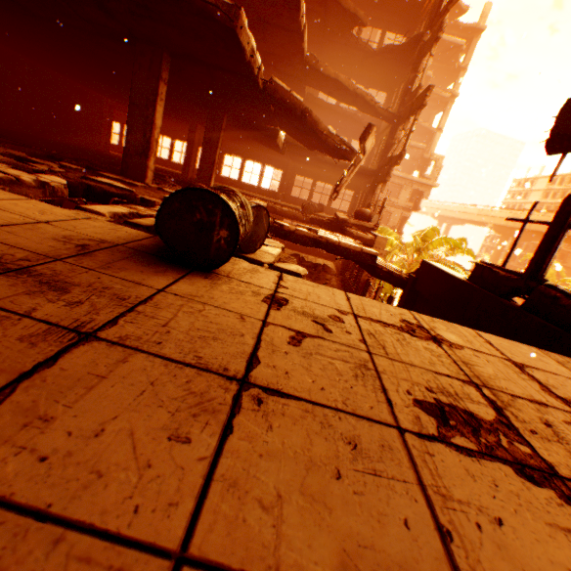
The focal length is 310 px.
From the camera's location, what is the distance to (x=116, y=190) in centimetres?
535

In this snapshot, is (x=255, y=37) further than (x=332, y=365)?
Yes

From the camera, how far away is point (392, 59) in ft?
56.0

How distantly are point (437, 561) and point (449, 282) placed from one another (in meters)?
5.99

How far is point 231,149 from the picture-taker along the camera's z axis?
21.0 metres

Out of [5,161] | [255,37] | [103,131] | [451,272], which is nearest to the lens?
[5,161]

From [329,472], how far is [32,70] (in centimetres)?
1715

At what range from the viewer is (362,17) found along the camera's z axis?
13719mm

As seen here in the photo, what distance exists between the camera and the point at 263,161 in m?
21.1

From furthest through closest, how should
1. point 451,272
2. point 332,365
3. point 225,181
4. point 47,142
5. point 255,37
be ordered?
point 225,181 → point 255,37 → point 47,142 → point 451,272 → point 332,365

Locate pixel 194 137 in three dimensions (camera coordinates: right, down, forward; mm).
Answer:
(-4763, -7660, 16215)

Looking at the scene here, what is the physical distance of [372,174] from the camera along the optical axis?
16.4m

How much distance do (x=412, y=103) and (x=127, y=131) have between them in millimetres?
11874

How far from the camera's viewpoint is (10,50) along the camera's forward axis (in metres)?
10.9

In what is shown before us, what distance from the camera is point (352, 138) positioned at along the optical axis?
2045 centimetres

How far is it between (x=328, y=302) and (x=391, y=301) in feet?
24.8

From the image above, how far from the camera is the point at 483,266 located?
17.2 ft

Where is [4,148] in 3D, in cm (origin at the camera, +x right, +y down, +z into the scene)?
(-537, -261, 586)

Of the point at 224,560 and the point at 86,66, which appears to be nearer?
the point at 224,560

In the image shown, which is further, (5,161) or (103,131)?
(103,131)

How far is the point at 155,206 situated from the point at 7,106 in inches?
465

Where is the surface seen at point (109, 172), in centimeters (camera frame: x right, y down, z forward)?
(-411, -262, 720)

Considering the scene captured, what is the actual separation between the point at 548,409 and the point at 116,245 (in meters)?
2.64
